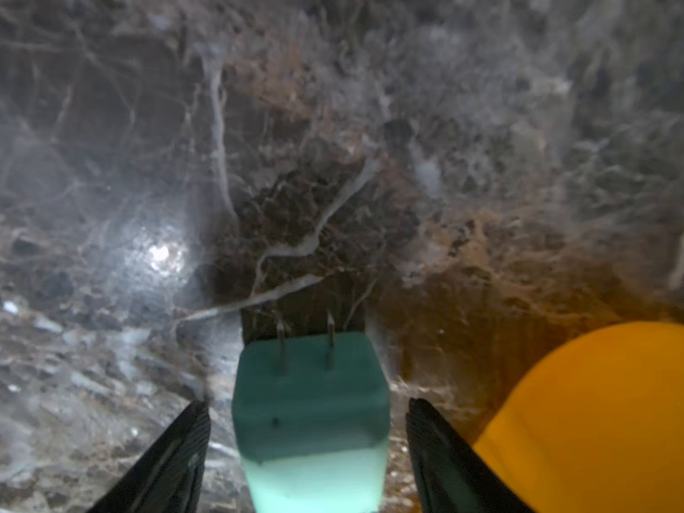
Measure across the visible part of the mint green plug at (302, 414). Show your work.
True size ≈ 4.0 cm
Endpoints: (232, 414), (390, 414)
Size in pixels = 390 − 232 = 158 px
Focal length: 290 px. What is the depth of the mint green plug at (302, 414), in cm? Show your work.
Distance from the camera = focal length × true size ÷ size in pixels = 290 × 4.0 ÷ 158 = 7.3 cm
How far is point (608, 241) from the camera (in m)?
0.089
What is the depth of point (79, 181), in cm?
7.2
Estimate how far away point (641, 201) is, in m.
0.085
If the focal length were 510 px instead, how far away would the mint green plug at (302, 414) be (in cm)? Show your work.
Distance from the camera = focal length × true size ÷ size in pixels = 510 × 4.0 ÷ 158 = 12.9 cm
